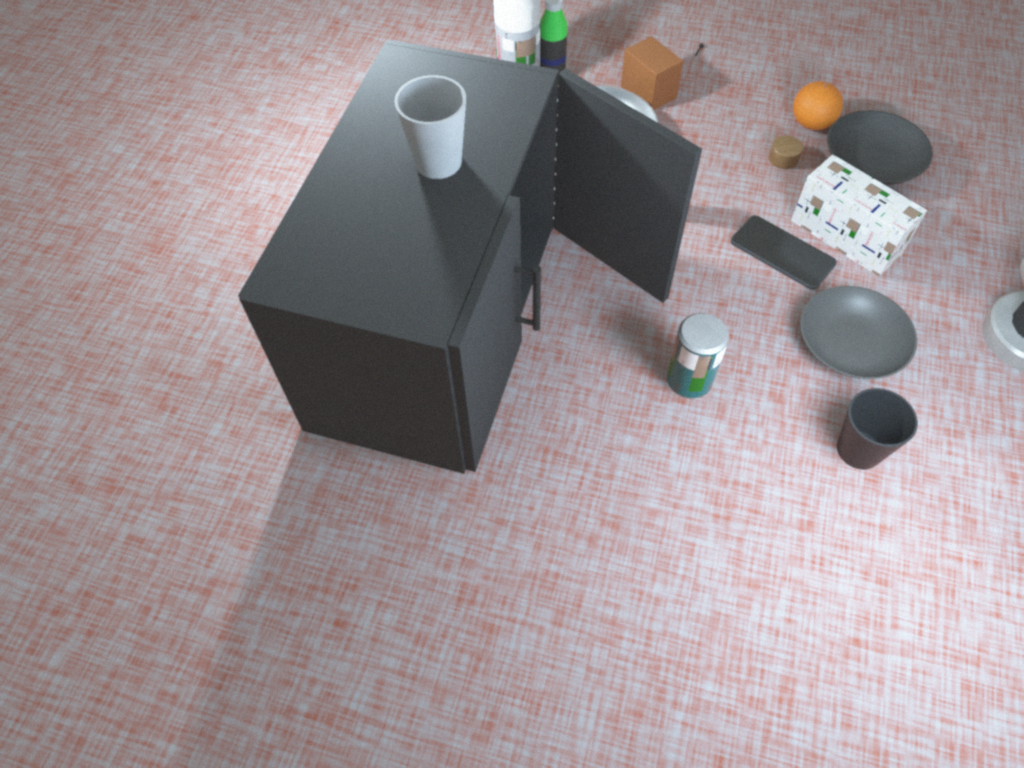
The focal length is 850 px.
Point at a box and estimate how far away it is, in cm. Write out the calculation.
Pixel: (651, 72)
Endpoints: (624, 52), (677, 93)
Size in pixels = √((677 − 624)² + (93 − 52)²) = 67 px
True size ≈ 11.8 cm
Distance from the camera = focal length × true size / size in pixels = 850 × 11.8 / 67 = 149.7 cm
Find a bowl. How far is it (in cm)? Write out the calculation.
Pixel: (858, 332)
Endpoints: (802, 332), (915, 332)
Size in pixels = 915 − 802 = 113 px
True size ≈ 15.8 cm
Distance from the camera = focal length × true size / size in pixels = 850 × 15.8 / 113 = 118.8 cm
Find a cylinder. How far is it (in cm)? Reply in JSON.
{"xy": [785, 152], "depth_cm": 141.5}
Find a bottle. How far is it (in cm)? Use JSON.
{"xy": [553, 36], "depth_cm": 146.7}
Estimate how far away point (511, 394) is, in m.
1.22
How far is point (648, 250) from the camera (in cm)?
123.0
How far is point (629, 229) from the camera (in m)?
1.23
